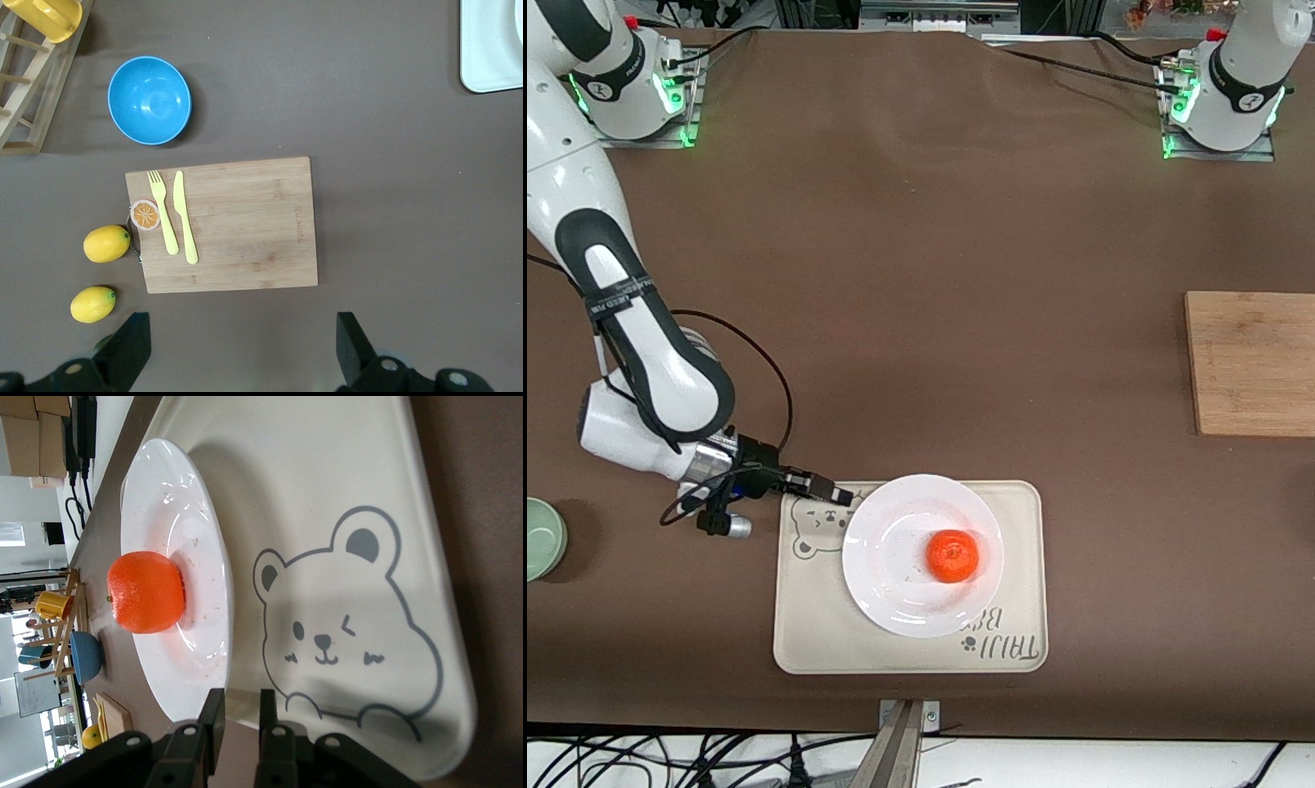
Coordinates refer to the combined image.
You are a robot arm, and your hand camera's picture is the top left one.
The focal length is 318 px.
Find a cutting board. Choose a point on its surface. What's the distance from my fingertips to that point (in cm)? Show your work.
Where the fingertips would meet: pixel (244, 319), depth ≈ 16.4 cm
Cutting board: pixel (225, 224), depth ≈ 57.6 cm
Forward = object depth - fingertip depth = 57.6 - 16.4 = 41.2 cm
Right of the fingertips ≈ -6.0 cm
Down from the fingertips ≈ -1.6 cm
Distance = √(forward² + right² + down²) = √(41.2² + (-6.0)² + (-1.6)²) = 41.7 cm
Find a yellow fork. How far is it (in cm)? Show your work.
Pixel: (162, 212)
Edge pixels: (154, 171), (175, 254)
Size in pixels = √((175 - 154)² + (254 - 171)²) = 86 px
Actual size ≈ 15.8 cm
Distance from the camera = focal length · actual size / size in pixels = 318 · 15.8 / 86 = 58.4 cm
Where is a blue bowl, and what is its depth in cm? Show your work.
Pixel: (149, 100)
Edge pixels: (149, 55), (149, 144)
Size in pixels = 144 - 55 = 89 px
Actual size ≈ 13.8 cm
Distance from the camera = focal length · actual size / size in pixels = 318 · 13.8 / 89 = 49.3 cm
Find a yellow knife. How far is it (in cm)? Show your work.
Pixel: (185, 217)
Edge pixels: (175, 173), (192, 263)
Size in pixels = √((192 - 175)² + (263 - 173)²) = 92 px
Actual size ≈ 17.0 cm
Distance from the camera = focal length · actual size / size in pixels = 318 · 17.0 / 92 = 58.8 cm
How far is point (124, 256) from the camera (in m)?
0.62
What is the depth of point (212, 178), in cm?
56.0
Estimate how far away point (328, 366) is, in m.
0.63
